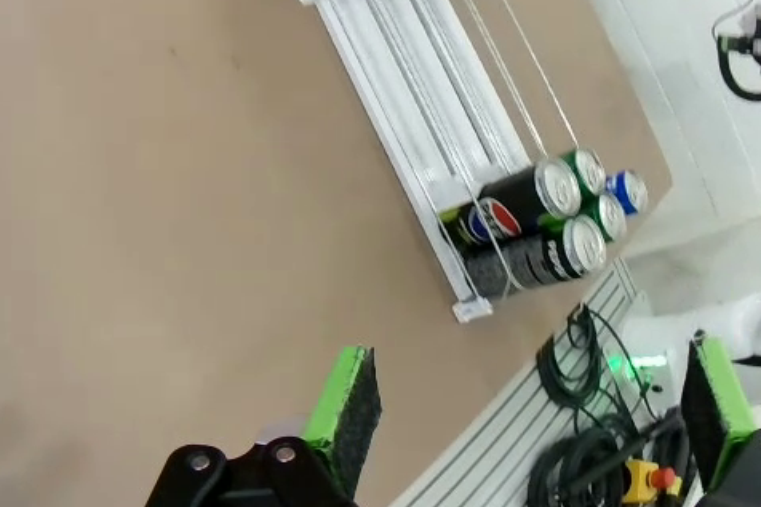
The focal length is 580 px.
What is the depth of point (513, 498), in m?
0.740
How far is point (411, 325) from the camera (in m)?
0.525
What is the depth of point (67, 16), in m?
0.371
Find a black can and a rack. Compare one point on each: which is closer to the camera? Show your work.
Black can: at (568, 255), depth ≈ 49.0 cm
Rack: at (448, 131), depth ≈ 63.4 cm
Comparison: 49.0 < 63.4
Closer to the camera: black can
